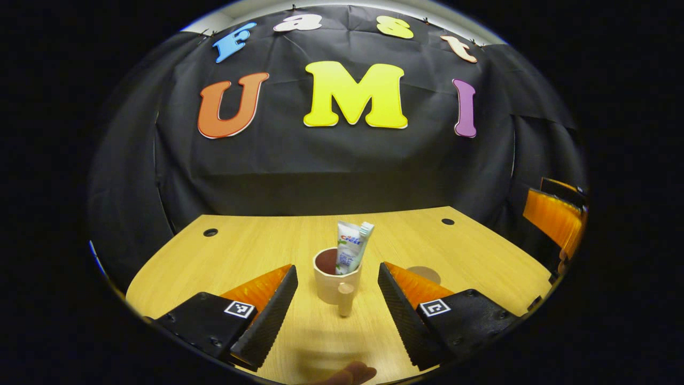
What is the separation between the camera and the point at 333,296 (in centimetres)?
23.2

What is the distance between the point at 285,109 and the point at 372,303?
64.3 cm

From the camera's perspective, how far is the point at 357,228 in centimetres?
21.8

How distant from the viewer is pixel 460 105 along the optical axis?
0.468 m

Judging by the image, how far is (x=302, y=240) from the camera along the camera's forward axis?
1.538 ft

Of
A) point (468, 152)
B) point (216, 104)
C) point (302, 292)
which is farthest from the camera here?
point (468, 152)

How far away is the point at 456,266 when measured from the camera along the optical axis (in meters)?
0.323

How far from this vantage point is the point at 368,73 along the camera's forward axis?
0.448 meters

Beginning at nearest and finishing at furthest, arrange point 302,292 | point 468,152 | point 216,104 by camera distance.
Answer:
point 302,292 < point 216,104 < point 468,152

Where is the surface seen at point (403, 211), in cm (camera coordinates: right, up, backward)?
(26.2, -6.8, -67.3)

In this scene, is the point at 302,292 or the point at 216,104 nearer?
the point at 302,292

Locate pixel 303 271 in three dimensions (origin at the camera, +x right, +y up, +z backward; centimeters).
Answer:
(-8.1, -18.8, -34.0)

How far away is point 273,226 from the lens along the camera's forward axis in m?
0.538

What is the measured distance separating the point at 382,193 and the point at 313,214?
0.268 meters

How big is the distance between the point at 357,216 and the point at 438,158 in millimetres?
415

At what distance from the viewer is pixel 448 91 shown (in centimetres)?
45.5

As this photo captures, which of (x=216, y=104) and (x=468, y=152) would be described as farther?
(x=468, y=152)

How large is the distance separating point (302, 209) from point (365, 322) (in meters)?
0.478

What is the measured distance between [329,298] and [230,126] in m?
0.646

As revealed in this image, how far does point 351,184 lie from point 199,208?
652 millimetres

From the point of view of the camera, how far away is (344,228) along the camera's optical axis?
22.8 centimetres

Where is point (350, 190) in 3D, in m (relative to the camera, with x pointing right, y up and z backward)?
(0.036, 0.028, -0.604)
